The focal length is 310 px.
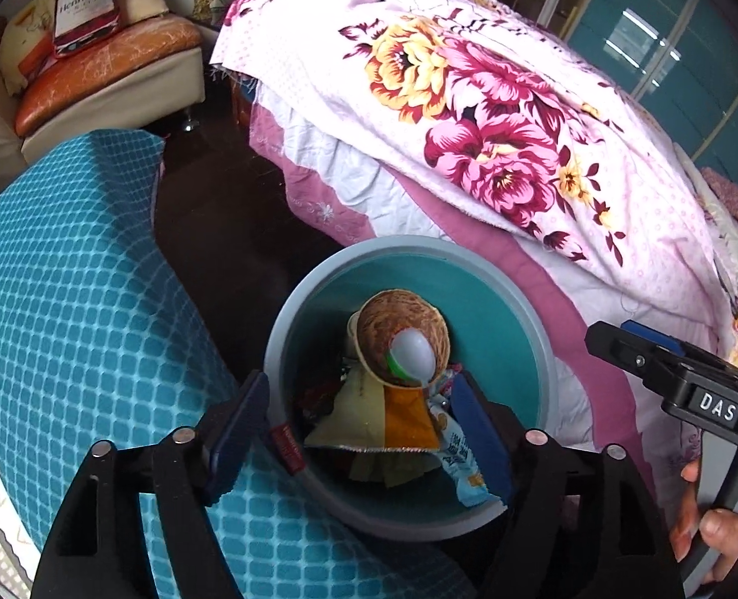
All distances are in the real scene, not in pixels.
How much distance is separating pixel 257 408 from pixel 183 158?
1.097m

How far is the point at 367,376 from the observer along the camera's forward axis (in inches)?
11.14

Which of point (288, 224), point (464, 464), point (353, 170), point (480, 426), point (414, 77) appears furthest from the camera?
point (288, 224)

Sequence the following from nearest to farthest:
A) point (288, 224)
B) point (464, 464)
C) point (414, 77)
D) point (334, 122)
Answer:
1. point (464, 464)
2. point (414, 77)
3. point (334, 122)
4. point (288, 224)

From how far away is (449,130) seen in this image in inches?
9.55

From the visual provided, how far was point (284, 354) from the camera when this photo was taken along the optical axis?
191 mm

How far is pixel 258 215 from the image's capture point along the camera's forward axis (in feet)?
2.703

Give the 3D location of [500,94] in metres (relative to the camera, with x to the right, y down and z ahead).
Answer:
(0.119, -0.181, 0.210)

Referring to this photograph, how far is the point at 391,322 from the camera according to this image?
0.319m

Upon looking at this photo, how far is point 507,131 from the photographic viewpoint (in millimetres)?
213

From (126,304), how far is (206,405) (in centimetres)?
7.1

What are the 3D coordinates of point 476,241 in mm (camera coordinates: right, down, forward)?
(112, -60, 301)

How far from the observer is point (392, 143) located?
274 mm

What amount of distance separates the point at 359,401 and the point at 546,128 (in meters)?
0.289

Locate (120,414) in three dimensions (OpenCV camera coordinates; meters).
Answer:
(-0.119, 0.056, 0.104)

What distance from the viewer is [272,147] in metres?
0.511

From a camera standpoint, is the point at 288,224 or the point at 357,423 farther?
the point at 288,224

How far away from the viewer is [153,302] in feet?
0.449

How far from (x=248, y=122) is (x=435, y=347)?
724mm

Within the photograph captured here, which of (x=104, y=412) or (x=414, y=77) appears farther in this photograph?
(x=414, y=77)

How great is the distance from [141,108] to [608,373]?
3.945ft

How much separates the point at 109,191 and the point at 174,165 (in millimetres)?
896

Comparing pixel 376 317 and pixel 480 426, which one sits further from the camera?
pixel 376 317
